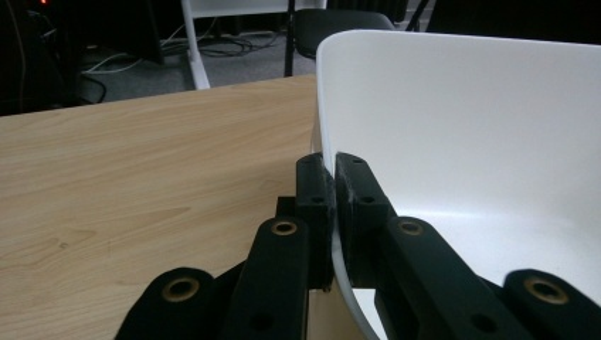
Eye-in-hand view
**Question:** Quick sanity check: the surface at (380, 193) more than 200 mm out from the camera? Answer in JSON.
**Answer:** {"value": false}

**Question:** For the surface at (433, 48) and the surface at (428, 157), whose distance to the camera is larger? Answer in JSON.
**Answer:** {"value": "surface at (428, 157)"}

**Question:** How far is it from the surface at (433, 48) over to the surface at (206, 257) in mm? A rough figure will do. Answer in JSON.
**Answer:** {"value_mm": 215}

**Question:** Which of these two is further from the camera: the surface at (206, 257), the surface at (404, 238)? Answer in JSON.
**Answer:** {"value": "surface at (206, 257)"}

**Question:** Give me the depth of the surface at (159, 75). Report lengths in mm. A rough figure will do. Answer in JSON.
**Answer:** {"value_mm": 1600}

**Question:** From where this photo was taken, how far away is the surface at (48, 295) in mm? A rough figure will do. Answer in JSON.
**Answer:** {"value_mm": 203}

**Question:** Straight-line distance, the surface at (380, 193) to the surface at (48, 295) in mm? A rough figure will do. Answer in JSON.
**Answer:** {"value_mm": 237}

